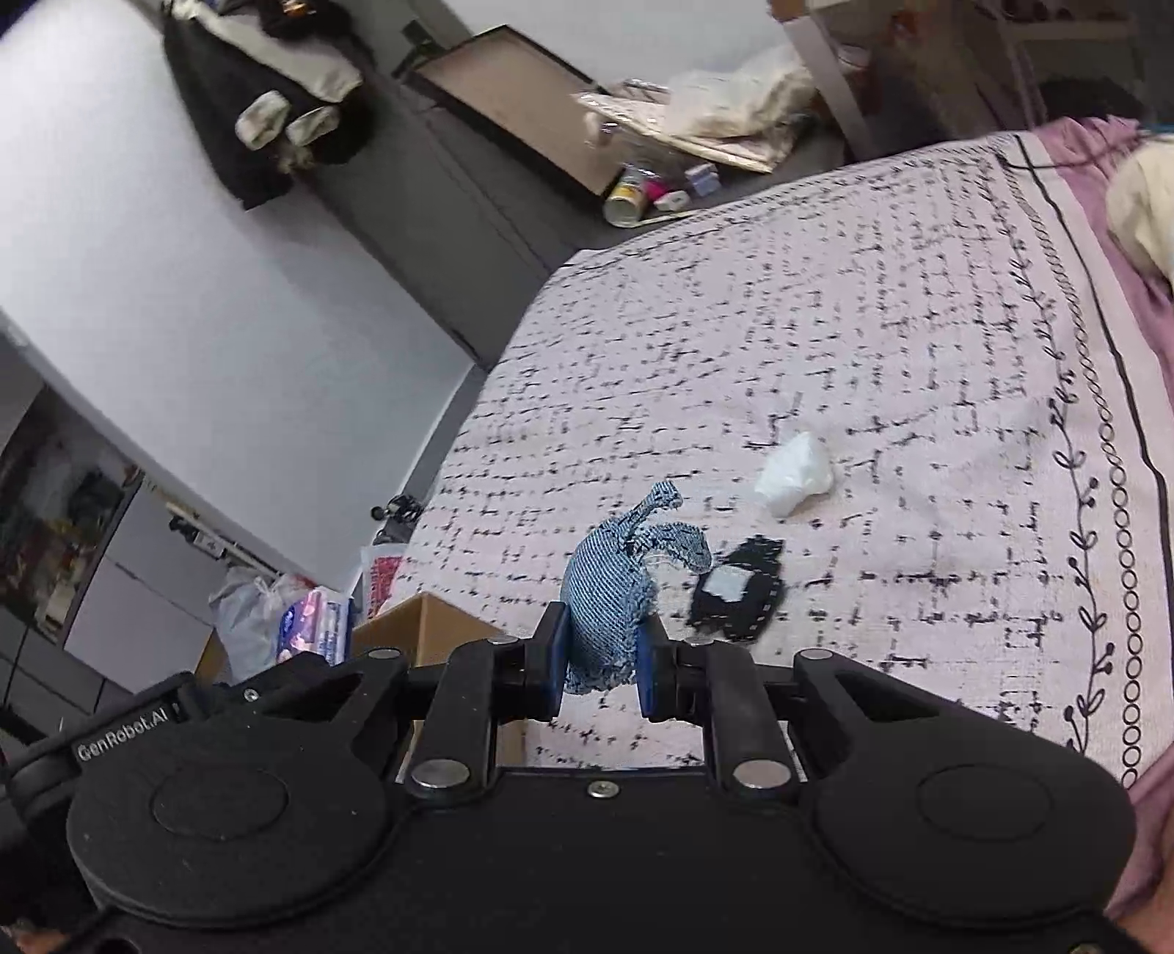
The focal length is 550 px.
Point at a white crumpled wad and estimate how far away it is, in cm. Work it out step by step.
Pixel: (796, 472)
Edge pixels: (774, 447), (806, 500)
Apparent size = √((806 − 774)² + (500 − 447)²) = 62 px
True size ≈ 3.8 cm
Depth = focal length × true size / apparent size = 550 × 3.8 / 62 = 33.7 cm
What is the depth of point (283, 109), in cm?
87.6
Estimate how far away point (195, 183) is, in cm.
104.3
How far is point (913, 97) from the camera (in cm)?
61.9
